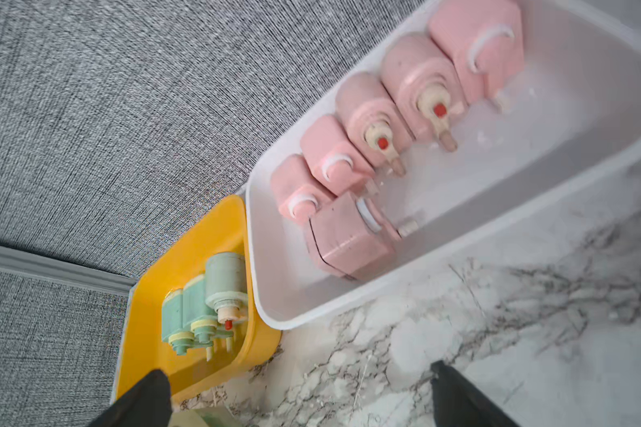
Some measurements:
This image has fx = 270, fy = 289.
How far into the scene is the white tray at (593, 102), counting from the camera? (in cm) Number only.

22.6

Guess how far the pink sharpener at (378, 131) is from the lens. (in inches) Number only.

10.8

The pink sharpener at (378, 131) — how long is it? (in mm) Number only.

118

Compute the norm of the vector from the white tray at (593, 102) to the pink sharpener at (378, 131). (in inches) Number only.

6.8

